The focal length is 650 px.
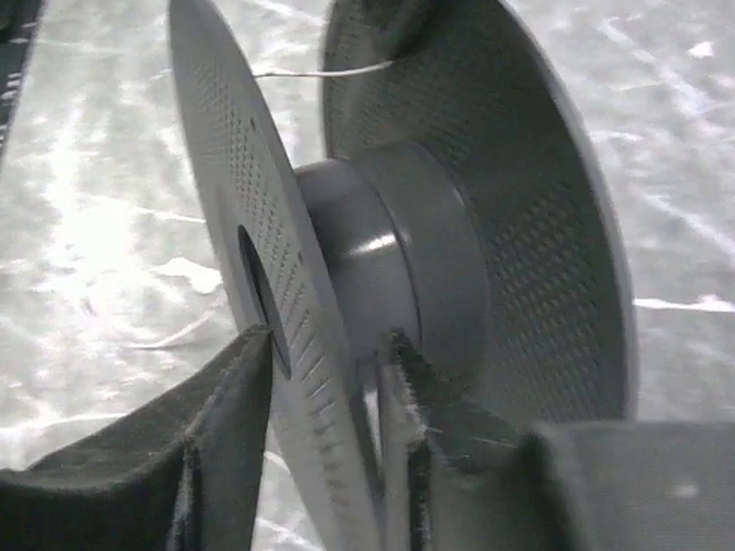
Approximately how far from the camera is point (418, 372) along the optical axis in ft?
0.369

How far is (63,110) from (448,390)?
14.29 inches

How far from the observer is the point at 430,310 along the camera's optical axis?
0.652 feet

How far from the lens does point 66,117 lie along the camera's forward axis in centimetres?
38.3

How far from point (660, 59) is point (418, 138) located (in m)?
0.296

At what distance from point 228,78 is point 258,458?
0.305 feet

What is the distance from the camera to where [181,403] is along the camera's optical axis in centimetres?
9.9

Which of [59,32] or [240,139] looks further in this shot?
[59,32]

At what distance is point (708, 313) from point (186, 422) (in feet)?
1.179

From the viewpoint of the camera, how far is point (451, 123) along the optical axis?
196 millimetres

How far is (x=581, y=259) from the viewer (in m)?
0.166

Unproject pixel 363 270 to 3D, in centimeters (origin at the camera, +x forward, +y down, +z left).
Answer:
(19.3, -0.2, 0.2)

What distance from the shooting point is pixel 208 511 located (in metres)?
0.090

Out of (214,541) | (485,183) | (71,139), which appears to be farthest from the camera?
(71,139)

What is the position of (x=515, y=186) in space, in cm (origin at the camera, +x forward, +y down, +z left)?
(17.9, -2.4, -4.0)

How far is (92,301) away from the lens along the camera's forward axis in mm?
349

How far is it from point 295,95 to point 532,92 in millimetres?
259

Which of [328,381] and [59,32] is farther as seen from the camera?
[59,32]

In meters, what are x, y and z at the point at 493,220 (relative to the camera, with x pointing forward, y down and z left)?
(0.192, -0.016, -0.037)

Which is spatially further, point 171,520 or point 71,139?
point 71,139

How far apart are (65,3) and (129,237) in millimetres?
172

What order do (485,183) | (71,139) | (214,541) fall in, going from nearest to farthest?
(214,541) → (485,183) → (71,139)

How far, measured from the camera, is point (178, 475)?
2.98 inches
